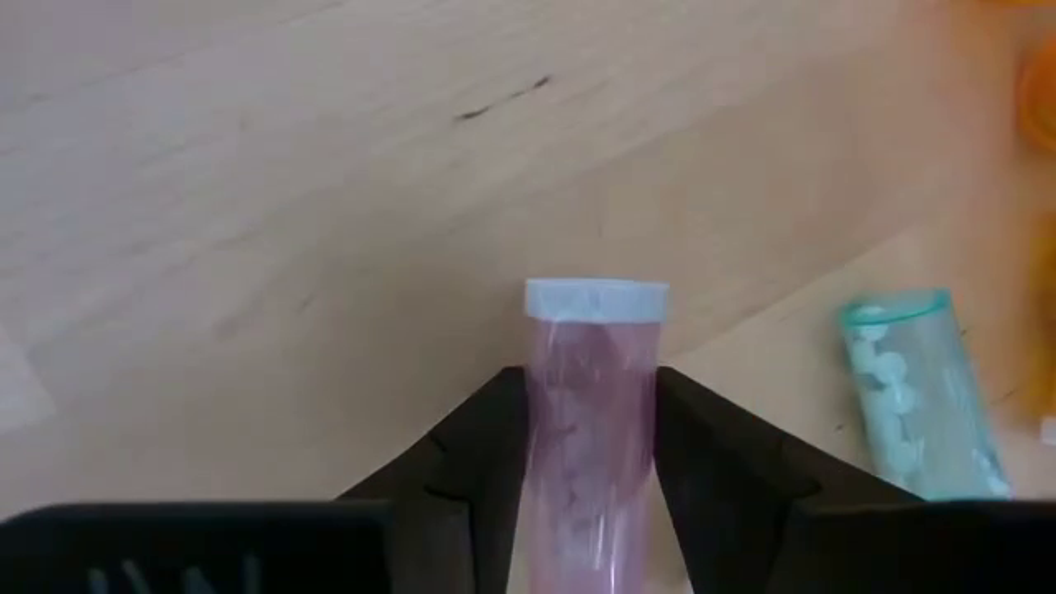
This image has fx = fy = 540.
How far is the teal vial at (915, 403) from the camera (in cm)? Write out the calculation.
Real size ≈ 3.0 cm
Endpoints: (864, 419), (977, 384)
Size in the image = √((977 − 864)² + (419 − 384)²) = 118 px
Distance = focal length × real size ÷ size in the image = 540 × 3.0 ÷ 118 = 13.7 cm
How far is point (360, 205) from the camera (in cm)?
10.1
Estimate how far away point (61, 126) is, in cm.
8.7
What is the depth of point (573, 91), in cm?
11.0
